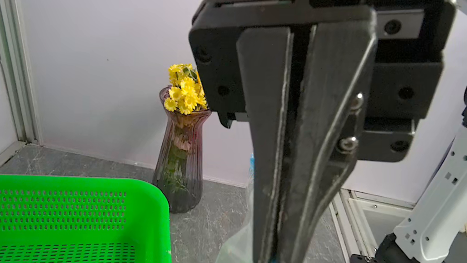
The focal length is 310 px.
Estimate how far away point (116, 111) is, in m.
0.689
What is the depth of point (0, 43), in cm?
60.1
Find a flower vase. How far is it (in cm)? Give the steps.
Location: (179, 161)
Edges: (158, 157), (201, 162)
Size in the image = sqrt((201 - 158)^2 + (162 - 157)^2) = 43 px
Physical size ≈ 8.2 cm
Depth = focal length * physical size / size in the image = 310 * 8.2 / 43 = 59.1 cm
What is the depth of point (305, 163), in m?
0.092
